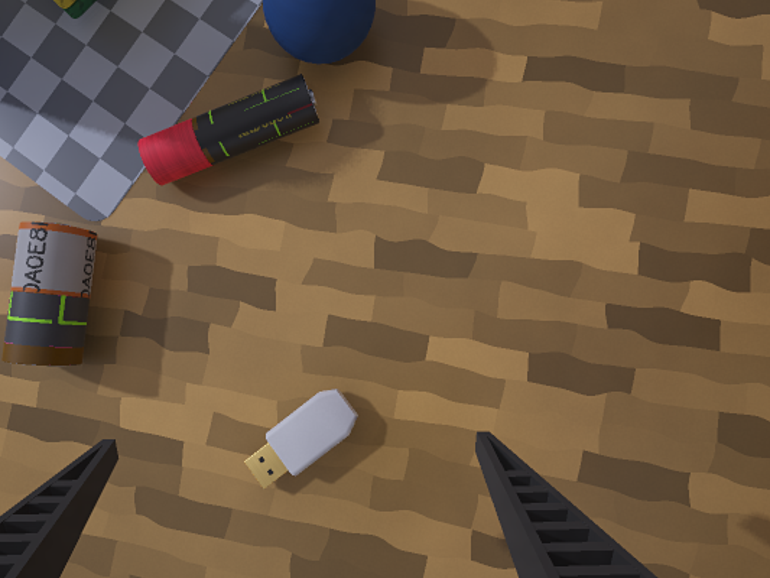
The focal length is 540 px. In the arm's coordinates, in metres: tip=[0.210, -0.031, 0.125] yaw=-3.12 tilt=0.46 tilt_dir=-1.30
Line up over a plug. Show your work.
Plug: at (304, 437)
Spot straight below the gripper: (328, 411)
Gap right in the picture ≈ -0.009 m
Gap up in the picture ≈ -0.010 m
Picture right, in the arm's axes = (cos(yaw), sin(yaw)) = (cos(-3.12), sin(-3.12)) = (-1.000, -0.022)
Picture up, in the arm's axes = (-sin(yaw), cos(yaw)) = (0.022, -1.000)
Move = gap right × picture right + gap up × picture up = -0.009 × (-1.000, -0.022) + (-0.010) × (0.022, -1.000) = (0.009, 0.010) m
New position = tip + move = (0.210, -0.031) + (0.009, 0.010) = (0.219, -0.021) m
Distance to move = √(0.009² + 0.010²) = 0.013 m
Lined up to begin with (within 0.02 m)? 0.013 < 0.02, so yes
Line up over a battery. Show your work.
Battery: at (49, 295)
Spot straight below the gripper: (328, 411)
Gap right in the picture ≈ -0.096 m
Gap up in the picture ≈ 0.041 m
Picture right, in the arm's axes = (cos(yaw), sin(yaw)) = (cos(-3.12), sin(-3.12)) = (-1.000, -0.022)
Picture up, in the arm's axes = (-sin(yaw), cos(yaw)) = (0.022, -1.000)
Move = gap right × picture right + gap up × picture up = -0.096 × (-1.000, -0.022) + 0.041 × (0.022, -1.000) = (0.097, -0.039) m
New position = tip + move = (0.210, -0.031) + (0.097, -0.039) = (0.307, -0.070) m
Distance to move = √(0.097² + (-0.039)²) = 0.105 m
Lined up to begin with (within 0.02 m)? 0.105 ≥ 0.02, so no
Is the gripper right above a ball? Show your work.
Ball: at (318, 0)
Spot straight below the gripper: (328, 411)
Gap right in the picture ≈ 0.002 m
Gap up in the picture ≈ 0.132 m
Picture right, in the arm's axes = (cos(yaw), sin(yaw)) = (cos(-3.12), sin(-3.12)) = (-1.000, -0.022)
Picture up, in the arm's axes = (-sin(yaw), cos(yaw)) = (0.022, -1.000)
Move = gap right × picture right + gap up × picture up = 0.002 × (-1.000, -0.022) + 0.132 × (0.022, -1.000) = (0.001, -0.132) m
New position = tip + move = (0.210, -0.031) + (0.001, -0.132) = (0.211, -0.163) m
Distance to move = √(0.001² + (-0.132)²) = 0.132 m
Lined up (within 0.02 m)? 0.132 ≥ 0.02, so no
